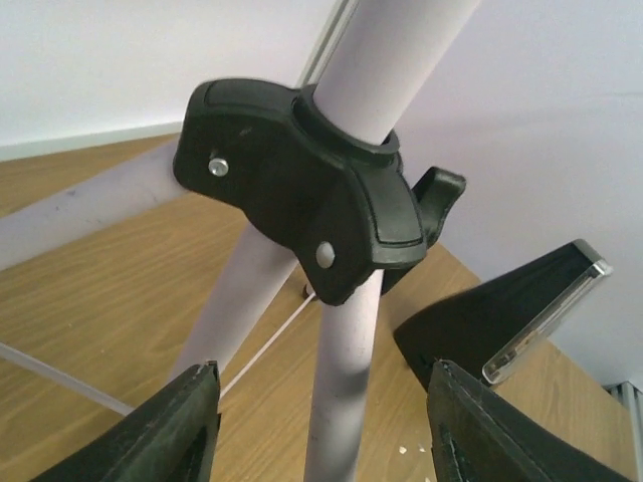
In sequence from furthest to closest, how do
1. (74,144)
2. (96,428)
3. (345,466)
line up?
(74,144)
(96,428)
(345,466)

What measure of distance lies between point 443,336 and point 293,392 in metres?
0.160

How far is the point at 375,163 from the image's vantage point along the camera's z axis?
84mm

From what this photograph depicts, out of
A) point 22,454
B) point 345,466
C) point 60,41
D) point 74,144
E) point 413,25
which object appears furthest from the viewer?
point 74,144

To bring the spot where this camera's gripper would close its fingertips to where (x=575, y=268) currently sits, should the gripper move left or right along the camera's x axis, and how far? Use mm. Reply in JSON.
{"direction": "right", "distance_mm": 207}

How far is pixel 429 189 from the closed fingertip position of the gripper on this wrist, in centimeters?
5.7

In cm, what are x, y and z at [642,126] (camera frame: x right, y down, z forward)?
(40.5, -15.0, 49.0)

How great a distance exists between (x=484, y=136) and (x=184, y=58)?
43.1 cm

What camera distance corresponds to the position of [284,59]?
0.610 m

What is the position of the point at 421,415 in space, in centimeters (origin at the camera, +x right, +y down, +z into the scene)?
(9.9, 16.7, 38.4)

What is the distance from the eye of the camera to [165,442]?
6.5 centimetres

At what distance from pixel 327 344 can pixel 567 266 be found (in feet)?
1.012

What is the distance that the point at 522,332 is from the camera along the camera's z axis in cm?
34.6

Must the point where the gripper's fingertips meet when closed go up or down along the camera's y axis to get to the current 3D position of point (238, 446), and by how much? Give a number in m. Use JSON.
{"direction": "down", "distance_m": 0.112}

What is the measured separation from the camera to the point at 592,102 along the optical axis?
50.8 cm

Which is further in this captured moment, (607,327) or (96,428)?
(607,327)

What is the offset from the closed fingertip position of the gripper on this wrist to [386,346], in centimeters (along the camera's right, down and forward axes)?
(7.0, 7.5, 32.7)

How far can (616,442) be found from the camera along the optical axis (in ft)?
1.650

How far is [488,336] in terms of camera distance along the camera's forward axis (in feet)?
1.192

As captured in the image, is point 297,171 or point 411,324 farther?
point 411,324

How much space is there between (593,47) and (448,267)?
336mm

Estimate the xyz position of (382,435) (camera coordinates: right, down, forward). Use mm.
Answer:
(55, 169, 348)

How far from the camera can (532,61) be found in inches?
20.78

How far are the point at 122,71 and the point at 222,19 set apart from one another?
0.136 metres

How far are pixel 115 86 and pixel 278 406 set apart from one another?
0.359 meters

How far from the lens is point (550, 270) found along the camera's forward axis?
33.1cm
